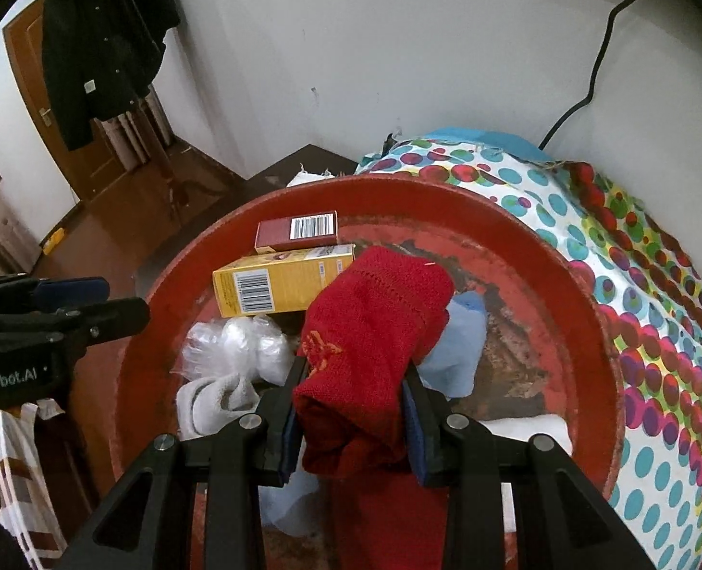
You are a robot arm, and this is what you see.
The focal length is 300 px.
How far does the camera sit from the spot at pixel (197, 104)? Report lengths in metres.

1.078 metres

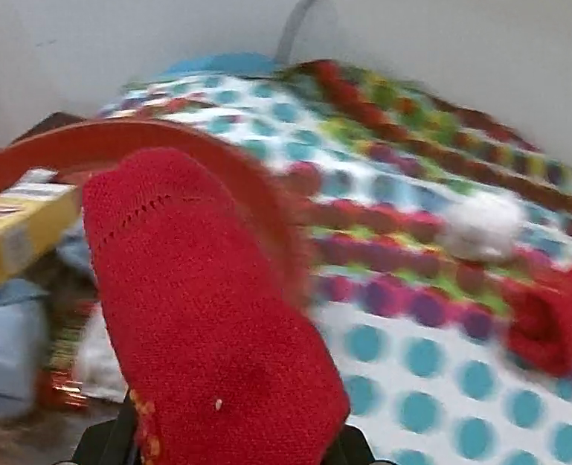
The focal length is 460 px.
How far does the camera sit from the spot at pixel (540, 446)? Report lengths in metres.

0.203 metres

